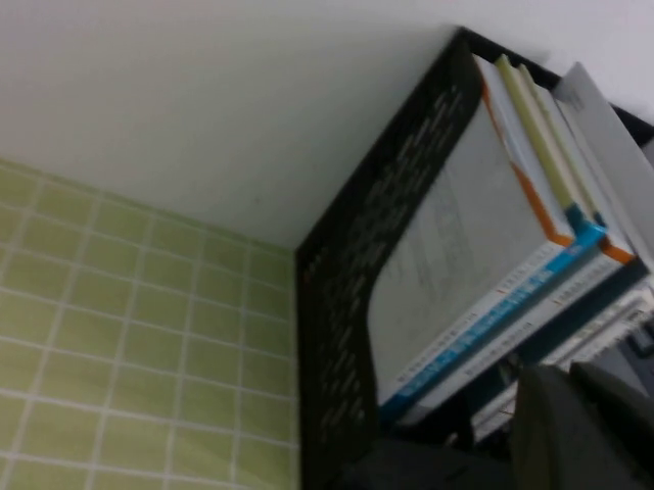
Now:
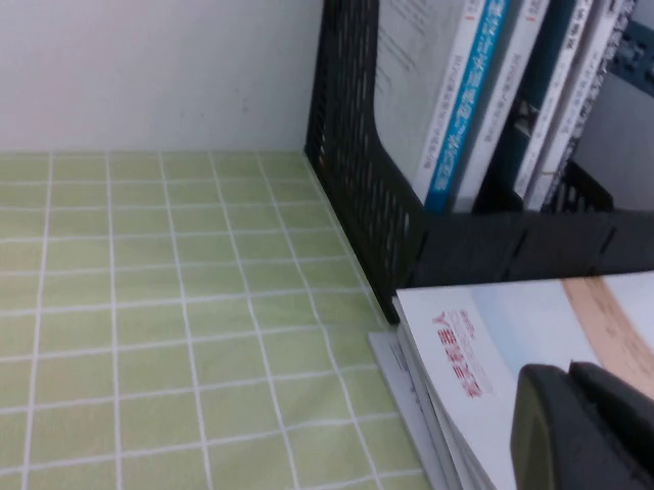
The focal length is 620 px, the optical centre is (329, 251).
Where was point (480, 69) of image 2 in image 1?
[489, 324]
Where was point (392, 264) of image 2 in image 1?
[330, 448]
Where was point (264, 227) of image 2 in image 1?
[222, 338]
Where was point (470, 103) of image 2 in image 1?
[466, 344]
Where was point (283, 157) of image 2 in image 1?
[272, 255]
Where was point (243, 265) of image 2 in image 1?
[184, 382]
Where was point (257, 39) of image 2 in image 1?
[291, 146]
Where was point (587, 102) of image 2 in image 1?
hidden
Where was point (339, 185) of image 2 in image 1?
[314, 318]
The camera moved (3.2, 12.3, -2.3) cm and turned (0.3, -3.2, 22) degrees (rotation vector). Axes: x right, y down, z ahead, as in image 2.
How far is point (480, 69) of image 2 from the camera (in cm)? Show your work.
In image 1: (489, 324)
Lens distortion: small
Without the rotation = (489, 324) rotated by (-0.3, 3.2, -22) degrees = (542, 255)
Parallax in y = 255 − 69 = 186 px
Pixels from centre = 255 − 251 = 4 px
Depth = (focal length × move down − pixels from centre × move ahead) ÷ parallax = (620 × 12.3 − 4 × (-2.3)) ÷ 186 = (7626 − (-9.2)) ÷ 186 = 7635.2 ÷ 186 = 41.0 cm
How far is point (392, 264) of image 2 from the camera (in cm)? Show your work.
In image 1: (330, 448)
Lens distortion: small
Without the rotation = (330, 448) rotated by (-0.3, 3.2, -22) degrees = (439, 431)
Parallax in y = 431 − 264 = 167 px
Pixels from centre = 431 − 251 = 180 px
Depth = (focal length × move down − pixels from centre × move ahead) ÷ parallax = (620 × 12.3 − 180 × (-2.3)) ÷ 167 = (7626 − (-414)) ÷ 167 = 8040 ÷ 167 = 48.1 cm
